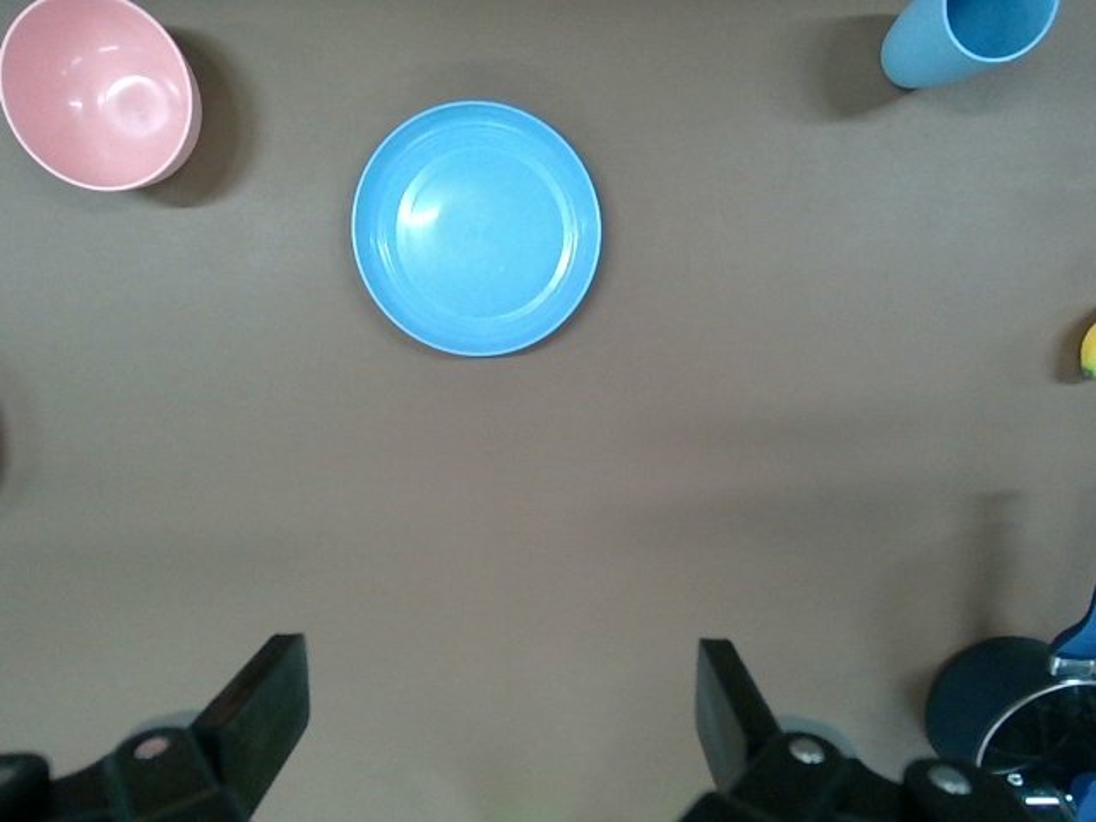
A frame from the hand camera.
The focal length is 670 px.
The span of the blue plate at <476, 214> from edge to edge is 20.0 cm.
By my estimate, the blue plate at <476, 214> is 54.3 cm from the camera.
